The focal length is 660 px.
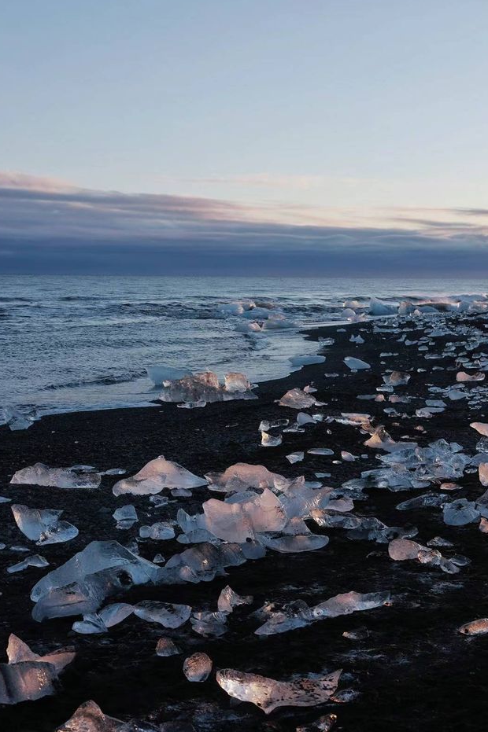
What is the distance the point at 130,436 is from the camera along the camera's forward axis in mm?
4712

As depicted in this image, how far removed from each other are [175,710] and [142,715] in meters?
0.07

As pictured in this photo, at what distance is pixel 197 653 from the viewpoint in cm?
158

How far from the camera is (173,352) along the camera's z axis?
11763mm

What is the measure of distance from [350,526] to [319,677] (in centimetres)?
115

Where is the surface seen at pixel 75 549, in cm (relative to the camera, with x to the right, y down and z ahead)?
(-66, 71, 257)

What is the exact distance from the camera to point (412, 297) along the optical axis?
36.3 m

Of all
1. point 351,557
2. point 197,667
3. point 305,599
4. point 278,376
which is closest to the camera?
point 197,667

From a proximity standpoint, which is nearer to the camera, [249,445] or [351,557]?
[351,557]

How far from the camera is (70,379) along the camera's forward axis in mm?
7932

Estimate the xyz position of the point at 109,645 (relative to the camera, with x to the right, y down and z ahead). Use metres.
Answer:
(-0.35, 0.74, 1.74)

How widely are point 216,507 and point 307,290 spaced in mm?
44825

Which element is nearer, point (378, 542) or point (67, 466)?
point (378, 542)

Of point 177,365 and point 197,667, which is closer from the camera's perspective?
point 197,667

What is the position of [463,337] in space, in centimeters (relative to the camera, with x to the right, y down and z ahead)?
(395, -51, 1194)

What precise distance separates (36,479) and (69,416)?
89.3 inches

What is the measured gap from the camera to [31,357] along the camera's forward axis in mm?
10266

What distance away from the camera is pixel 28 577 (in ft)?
7.46

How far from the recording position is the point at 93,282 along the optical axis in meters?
53.0

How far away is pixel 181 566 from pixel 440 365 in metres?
6.76

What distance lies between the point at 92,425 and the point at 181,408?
0.94 m

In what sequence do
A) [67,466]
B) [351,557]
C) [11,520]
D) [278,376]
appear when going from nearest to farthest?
[351,557] < [11,520] < [67,466] < [278,376]

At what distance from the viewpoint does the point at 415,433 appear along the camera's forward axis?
14.7ft
